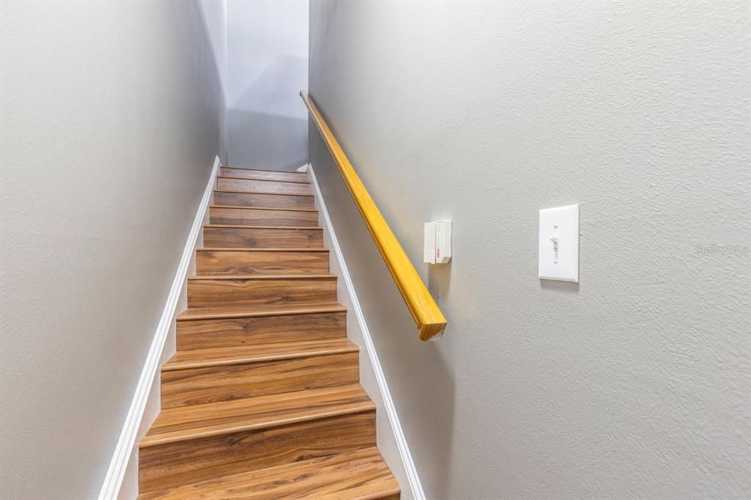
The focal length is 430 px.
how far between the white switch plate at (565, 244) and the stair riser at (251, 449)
approximately 4 ft
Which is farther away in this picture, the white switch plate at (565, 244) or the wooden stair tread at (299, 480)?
the wooden stair tread
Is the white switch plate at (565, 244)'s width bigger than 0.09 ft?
yes
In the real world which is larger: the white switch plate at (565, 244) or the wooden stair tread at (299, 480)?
the wooden stair tread
